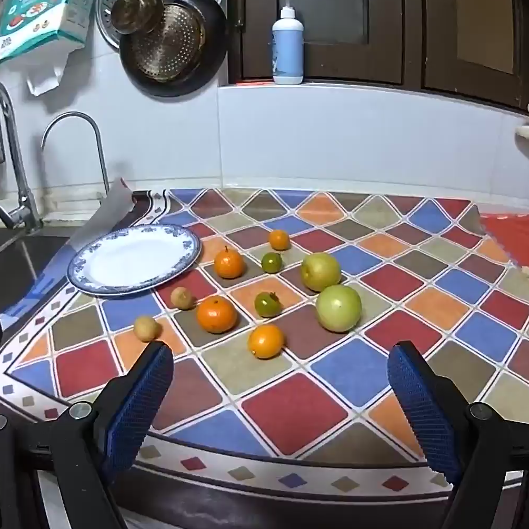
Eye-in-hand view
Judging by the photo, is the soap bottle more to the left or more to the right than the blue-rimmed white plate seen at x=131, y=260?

Right.

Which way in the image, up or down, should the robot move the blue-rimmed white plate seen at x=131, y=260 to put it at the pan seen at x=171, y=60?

Up.

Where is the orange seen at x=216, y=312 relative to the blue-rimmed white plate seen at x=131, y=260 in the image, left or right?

Right.

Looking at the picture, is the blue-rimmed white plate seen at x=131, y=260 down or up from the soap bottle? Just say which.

Down.

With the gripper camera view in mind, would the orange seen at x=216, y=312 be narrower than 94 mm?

Yep.

